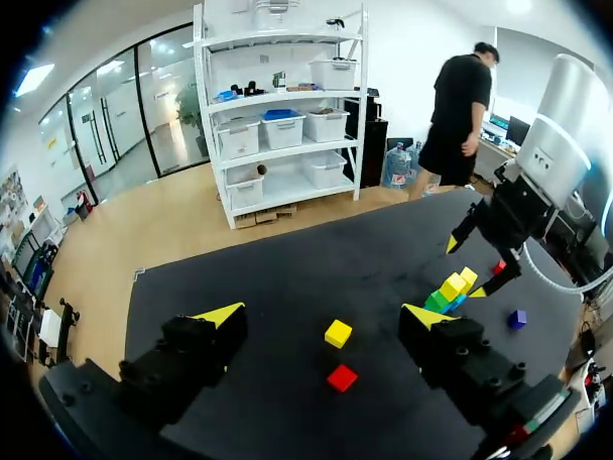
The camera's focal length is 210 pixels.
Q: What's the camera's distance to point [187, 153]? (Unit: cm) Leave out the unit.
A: 266.8
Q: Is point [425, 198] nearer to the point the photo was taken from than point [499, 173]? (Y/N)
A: N
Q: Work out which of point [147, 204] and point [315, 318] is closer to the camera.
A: point [315, 318]
